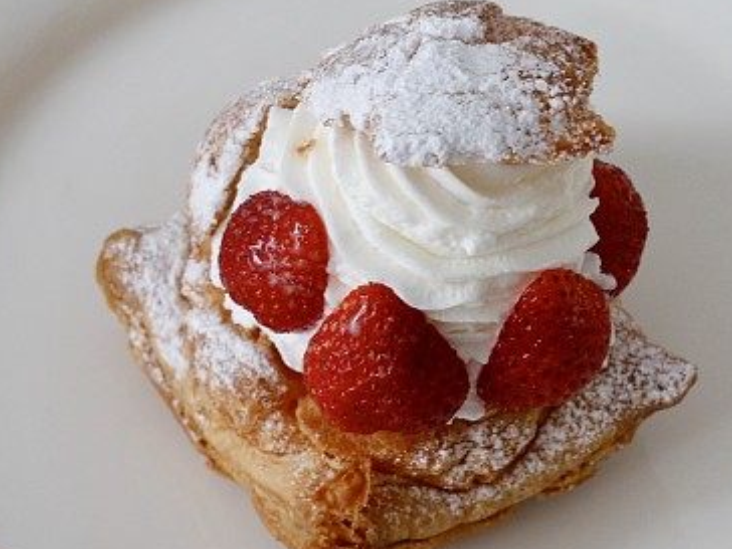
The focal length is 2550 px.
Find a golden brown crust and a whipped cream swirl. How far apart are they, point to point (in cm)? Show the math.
Golden brown crust: at (294, 433), depth: about 38.7 cm
Whipped cream swirl: at (427, 228), depth: about 38.0 cm
Gap in the image plane: about 3.7 cm
Depth gap = 38.7 - 38.0 = 0.7 cm
Distance = sqrt(gap in the image plane^2 + depth gap^2) = sqrt(3.7^2 + 0.7^2) = 3.8 cm
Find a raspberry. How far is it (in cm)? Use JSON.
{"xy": [383, 367], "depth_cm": 37.2}
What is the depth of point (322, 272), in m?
0.38
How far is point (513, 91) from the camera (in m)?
0.38
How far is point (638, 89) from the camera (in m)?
0.44
